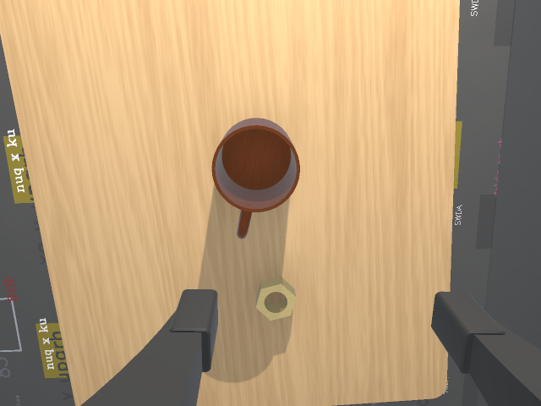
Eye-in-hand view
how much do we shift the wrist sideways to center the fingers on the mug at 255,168 2.4 centimetres left
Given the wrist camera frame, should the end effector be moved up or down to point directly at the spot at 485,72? up
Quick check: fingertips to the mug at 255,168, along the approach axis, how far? 34.7 centimetres
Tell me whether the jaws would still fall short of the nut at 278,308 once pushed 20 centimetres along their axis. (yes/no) yes
